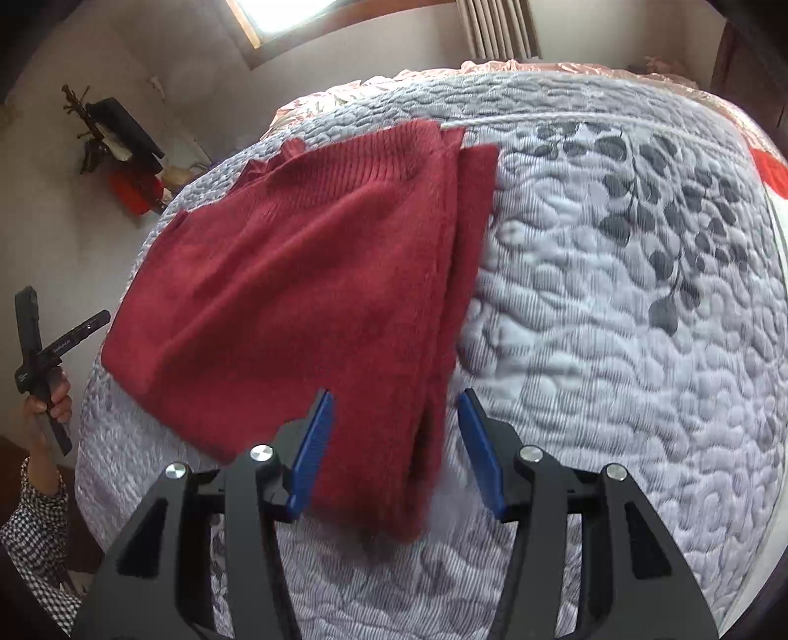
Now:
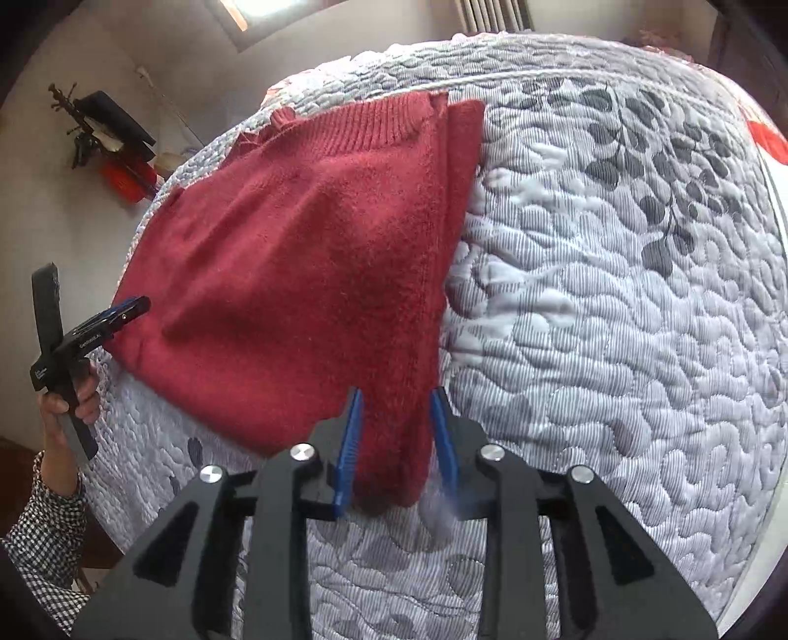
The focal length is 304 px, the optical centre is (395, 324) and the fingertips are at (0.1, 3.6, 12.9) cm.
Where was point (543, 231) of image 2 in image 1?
[555, 291]
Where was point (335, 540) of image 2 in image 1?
[340, 582]
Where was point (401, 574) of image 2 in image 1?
[403, 615]
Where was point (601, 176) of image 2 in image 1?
[614, 232]
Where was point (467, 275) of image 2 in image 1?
[477, 335]
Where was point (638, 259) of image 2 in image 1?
[644, 318]
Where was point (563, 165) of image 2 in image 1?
[577, 221]
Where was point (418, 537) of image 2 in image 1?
[421, 583]
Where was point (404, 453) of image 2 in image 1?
[403, 489]
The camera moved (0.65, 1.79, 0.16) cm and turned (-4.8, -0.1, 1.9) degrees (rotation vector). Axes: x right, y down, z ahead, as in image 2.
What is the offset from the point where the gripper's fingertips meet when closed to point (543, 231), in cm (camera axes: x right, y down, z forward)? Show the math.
In image 1: (555, 291)
Lens distortion: too large to triangulate
Estimated depth ≈ 14.8 cm
Right of the camera ≈ 8.2 cm
Down from the camera ≈ -5.2 cm
From the fingertips = (right, down, depth) − fingertips = (8.2, -5.2, 14.8) − (0.1, 3.6, 12.9) = (8.1, -8.8, 1.9) cm
Would closing now pinch that exact spot? no
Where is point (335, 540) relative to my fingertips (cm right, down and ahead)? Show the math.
In image 1: (340, 582)
Lens distortion: too large to triangulate
Estimated depth ≈ 13.7 cm
Right of the camera ≈ -3.4 cm
Down from the camera ≈ 12.2 cm
From the fingertips = (right, down, depth) − fingertips = (-3.4, 12.2, 13.7) − (0.1, 3.6, 12.9) = (-3.5, 8.6, 0.8) cm
Would closing now pinch that exact spot? no
